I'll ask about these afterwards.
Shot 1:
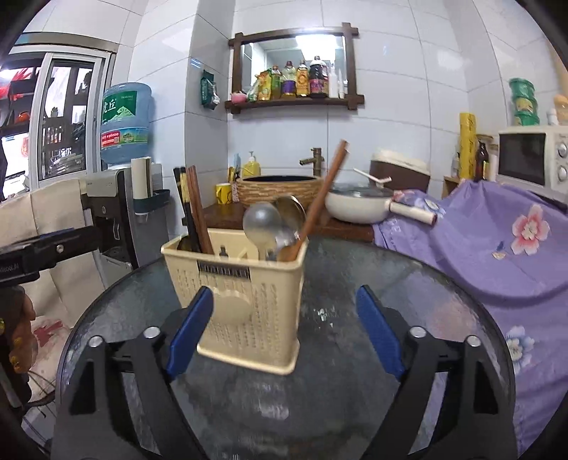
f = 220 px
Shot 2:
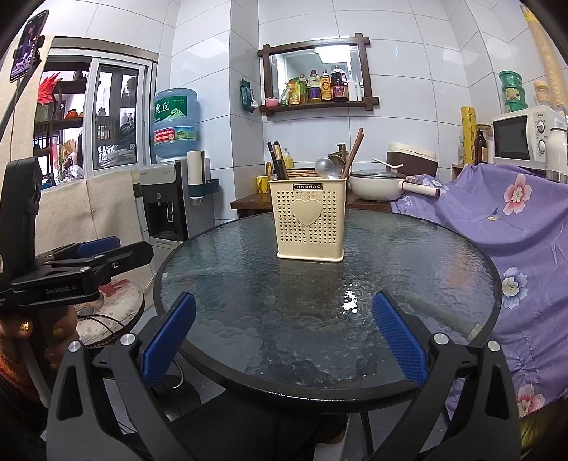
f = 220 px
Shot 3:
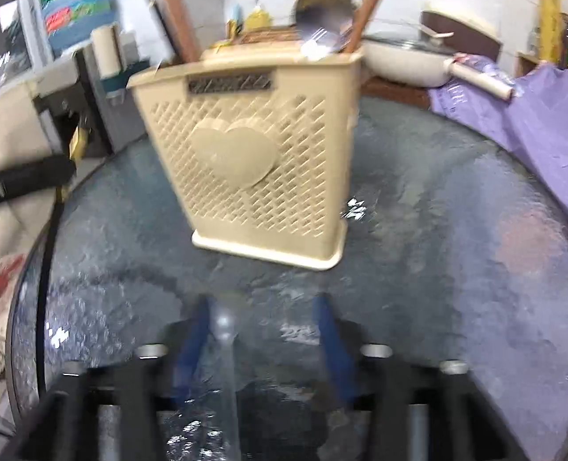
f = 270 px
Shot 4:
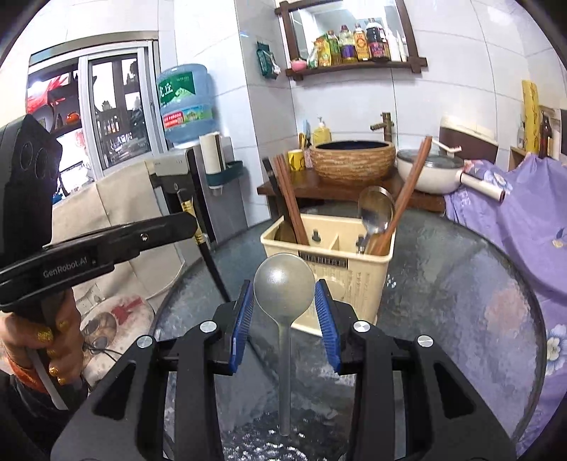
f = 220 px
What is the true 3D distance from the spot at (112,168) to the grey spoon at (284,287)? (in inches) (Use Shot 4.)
I'd say 47.7 inches.

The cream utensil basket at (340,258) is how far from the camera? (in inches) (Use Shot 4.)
I'd estimate 8.1 inches.

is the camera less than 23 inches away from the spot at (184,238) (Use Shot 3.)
yes

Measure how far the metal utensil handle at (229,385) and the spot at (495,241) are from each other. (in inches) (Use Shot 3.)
11.1 inches or so.

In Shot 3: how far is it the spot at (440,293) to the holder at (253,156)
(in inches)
7.0 inches or so.

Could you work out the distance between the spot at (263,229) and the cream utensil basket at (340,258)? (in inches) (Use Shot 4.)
About 17.0 inches apart.

